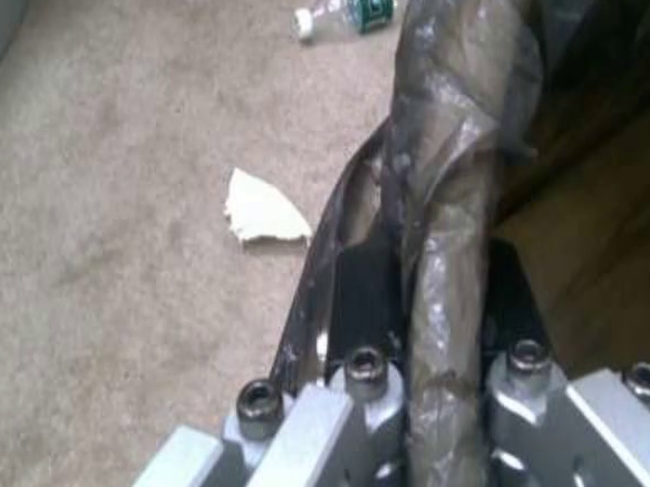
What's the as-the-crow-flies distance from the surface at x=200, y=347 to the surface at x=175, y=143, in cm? 25.0
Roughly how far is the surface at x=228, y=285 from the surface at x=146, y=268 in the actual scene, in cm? 9.0
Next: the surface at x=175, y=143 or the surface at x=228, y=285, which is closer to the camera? surface at x=228, y=285
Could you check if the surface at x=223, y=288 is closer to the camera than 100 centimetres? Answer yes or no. yes
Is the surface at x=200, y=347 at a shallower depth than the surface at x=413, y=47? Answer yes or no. no
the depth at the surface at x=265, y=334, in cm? 54.4
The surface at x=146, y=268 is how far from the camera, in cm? 60.0
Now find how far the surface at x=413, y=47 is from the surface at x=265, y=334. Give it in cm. 44.1
